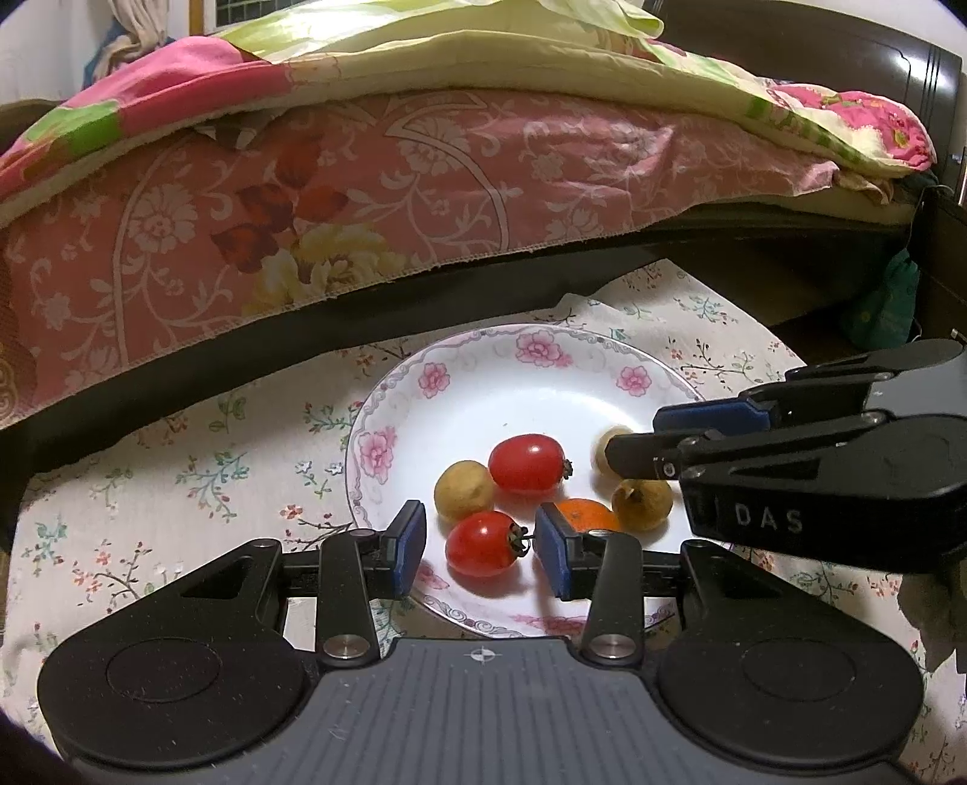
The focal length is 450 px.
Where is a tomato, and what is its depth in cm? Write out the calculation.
Location: (482, 544)
Opposite edges: (453, 570), (514, 521)
Size in the image = √((514 - 453)² + (570 - 521)²) = 78 px
True size ≈ 3.1 cm
Distance = focal length · true size / size in the image = 450 · 3.1 / 78 = 17.9 cm
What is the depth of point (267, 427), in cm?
24.4
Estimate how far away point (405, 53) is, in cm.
19.4
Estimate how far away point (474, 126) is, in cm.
24.3
